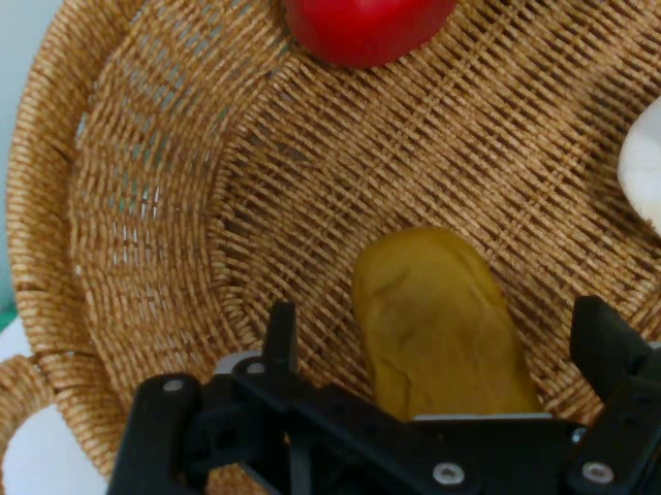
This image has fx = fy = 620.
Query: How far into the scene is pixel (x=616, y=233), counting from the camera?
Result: About 0.241 m.
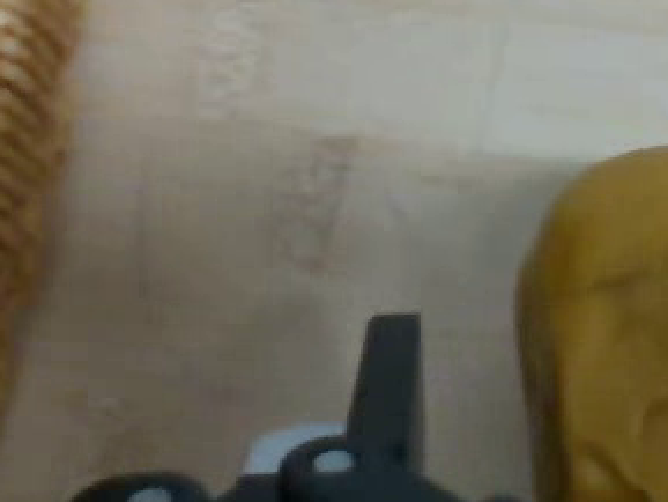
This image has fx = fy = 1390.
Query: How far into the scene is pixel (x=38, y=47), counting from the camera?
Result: About 0.174 m.
